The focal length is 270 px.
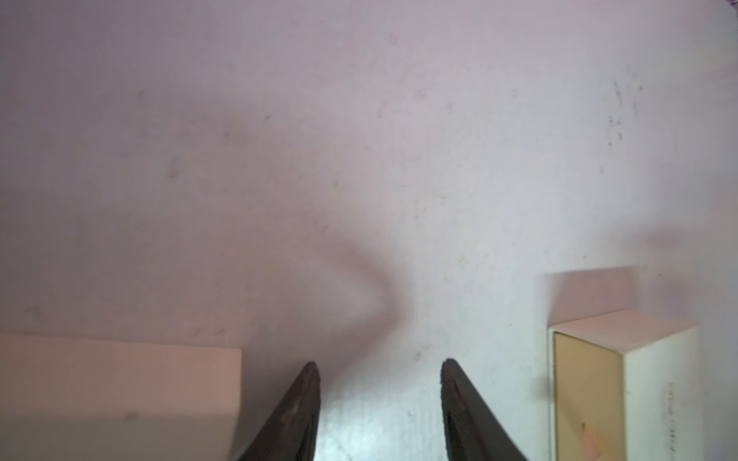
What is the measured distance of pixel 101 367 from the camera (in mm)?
77

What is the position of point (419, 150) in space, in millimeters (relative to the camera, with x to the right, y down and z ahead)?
(22, -33, 119)

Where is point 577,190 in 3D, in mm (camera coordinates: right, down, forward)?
(130, -24, 166)

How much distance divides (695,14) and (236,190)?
455mm

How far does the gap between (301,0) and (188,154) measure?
6.7cm

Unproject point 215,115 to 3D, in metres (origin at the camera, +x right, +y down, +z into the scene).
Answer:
(-0.049, -0.035, 0.088)

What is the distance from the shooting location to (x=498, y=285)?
0.452 feet

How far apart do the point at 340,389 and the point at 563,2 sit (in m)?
0.242

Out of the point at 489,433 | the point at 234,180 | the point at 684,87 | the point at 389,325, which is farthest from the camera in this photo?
the point at 684,87

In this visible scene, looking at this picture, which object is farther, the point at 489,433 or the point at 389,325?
the point at 389,325

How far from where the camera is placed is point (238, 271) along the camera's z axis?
9.1 cm

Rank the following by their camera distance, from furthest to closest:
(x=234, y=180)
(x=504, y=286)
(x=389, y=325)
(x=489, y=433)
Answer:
(x=504, y=286) > (x=389, y=325) > (x=234, y=180) > (x=489, y=433)

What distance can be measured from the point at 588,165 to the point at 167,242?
226mm

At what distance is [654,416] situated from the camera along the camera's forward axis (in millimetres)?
137

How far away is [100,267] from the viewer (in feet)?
0.253

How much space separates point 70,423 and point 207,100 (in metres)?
0.090

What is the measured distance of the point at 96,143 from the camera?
7.7cm

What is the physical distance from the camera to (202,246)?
87 millimetres

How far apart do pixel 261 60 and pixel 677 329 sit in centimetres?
24.6

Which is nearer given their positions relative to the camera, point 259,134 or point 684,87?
point 259,134

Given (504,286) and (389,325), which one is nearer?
(389,325)

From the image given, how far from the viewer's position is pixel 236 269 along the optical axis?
9.1 cm

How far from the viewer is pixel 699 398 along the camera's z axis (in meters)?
0.159
